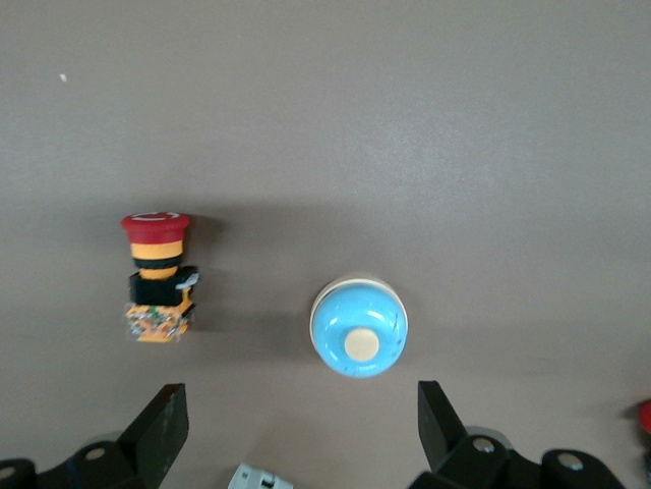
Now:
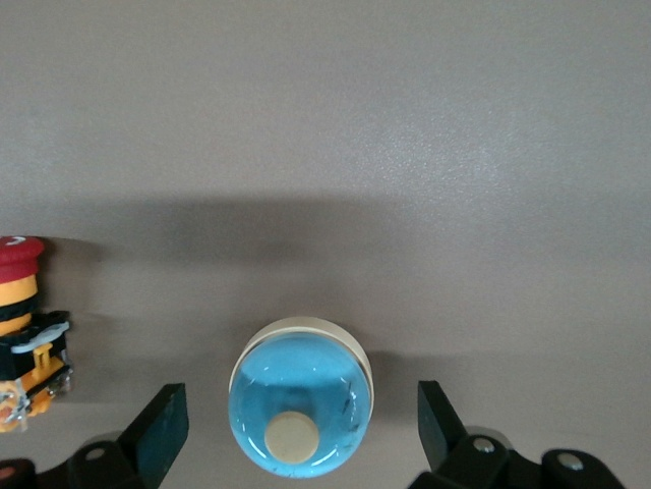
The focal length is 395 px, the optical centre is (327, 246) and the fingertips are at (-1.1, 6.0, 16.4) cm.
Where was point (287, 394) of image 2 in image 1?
[357, 318]
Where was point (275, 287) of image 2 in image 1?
[342, 254]
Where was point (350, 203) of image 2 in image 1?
[396, 198]
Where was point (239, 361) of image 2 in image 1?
[317, 303]
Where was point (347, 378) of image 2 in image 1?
[394, 312]
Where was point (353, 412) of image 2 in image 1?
[398, 332]
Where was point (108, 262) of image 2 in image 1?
[226, 233]
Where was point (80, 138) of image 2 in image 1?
[214, 147]
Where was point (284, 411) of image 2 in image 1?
[356, 328]
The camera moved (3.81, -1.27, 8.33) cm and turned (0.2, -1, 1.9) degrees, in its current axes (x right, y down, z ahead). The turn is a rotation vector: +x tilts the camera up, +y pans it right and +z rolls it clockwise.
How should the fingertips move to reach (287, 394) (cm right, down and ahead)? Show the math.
Same point in image 1: (357, 318)
Lens distortion: small
Corrected for the turn = (357, 318) rotated by (-0.2, 1, -1.9) degrees = (366, 318)
Parallax in x = 366 − 287 = 79 px
Pixels from centre = 366 − 327 = 39 px
Depth = (focal length × move right − pixels from centre × move ahead) ÷ parallax = (395 × 3.81 − 39 × 8.33) ÷ 79 = (1504.95 − 324.87) ÷ 79 = 1180.08 ÷ 79 = 14.9 cm
Right of the camera = (x − centre x) × depth ÷ focal length = (287 − 327) × 14.9 ÷ 395 = -1.5 cm
Down from the camera = (y − centre y) × depth ÷ focal length = (394 − 246) × 14.9 ÷ 395 = 5.6 cm
Offset = (right, down, depth) − fingertips = (-1.5, 5.6, 14.9) − (-1.1, 6.0, 16.4) = (-0.4, -0.4, -1.5) cm
Between the fingers? yes
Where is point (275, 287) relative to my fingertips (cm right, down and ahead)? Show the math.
Same point in image 1: (342, 254)
Lens distortion: small
Corrected for the turn = (342, 254) rotated by (-0.2, 1, -1.9) degrees = (349, 255)
Parallax in x = 349 − 275 = 74 px
Pixels from centre = 349 − 327 = 22 px
Depth = (focal length × move right − pixels from centre × move ahead) ÷ parallax = (395 × 3.81 − 22 × 8.33) ÷ 74 = (1504.95 − 183.26) ÷ 74 = 1321.69 ÷ 74 = 17.9 cm
Right of the camera = (x − centre x) × depth ÷ focal length = (275 − 327) × 17.9 ÷ 395 = -2.4 cm
Down from the camera = (y − centre y) × depth ÷ focal length = (287 − 246) × 17.9 ÷ 395 = 1.9 cm
Offset = (right, down, depth) − fingertips = (-2.4, 1.9, 17.9) − (-1.1, 6.0, 16.4) = (-1.3, -4.1, 1.5) cm
Between the fingers? no
